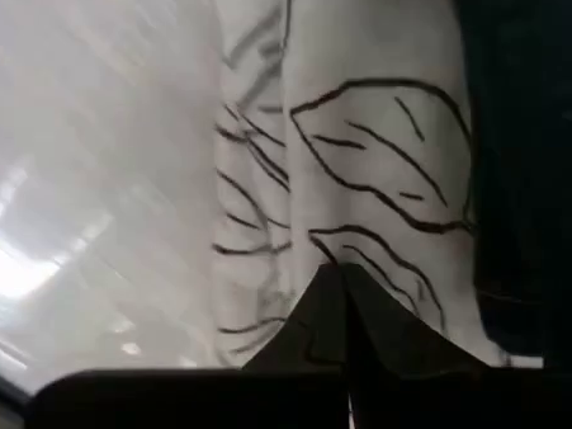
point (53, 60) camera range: 11.5 cm.
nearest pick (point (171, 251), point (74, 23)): Point (74, 23).
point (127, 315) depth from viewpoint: 14.8 cm.
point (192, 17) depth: 10.8 cm.
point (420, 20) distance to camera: 10.0 cm.
